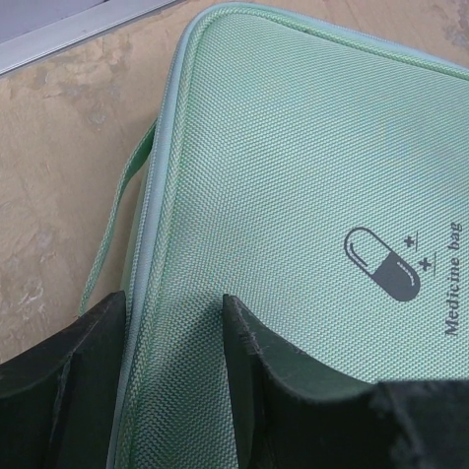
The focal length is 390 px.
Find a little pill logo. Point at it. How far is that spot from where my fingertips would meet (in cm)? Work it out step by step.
Where the fingertips would meet: at (173, 303), depth ≈ 14.8 cm
Little pill logo: at (368, 251), depth ≈ 16.6 cm
Forward = object depth - fingertip depth = 16.6 - 14.8 = 1.8 cm
Right of the fingertips ≈ 8.4 cm
Down from the fingertips ≈ -1.9 cm
Distance = sqrt(forward^2 + right^2 + down^2) = sqrt(1.8^2 + 8.4^2 + (-1.9)^2) = 8.8 cm
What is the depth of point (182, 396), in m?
0.135
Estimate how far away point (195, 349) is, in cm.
14.1
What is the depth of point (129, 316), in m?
0.139
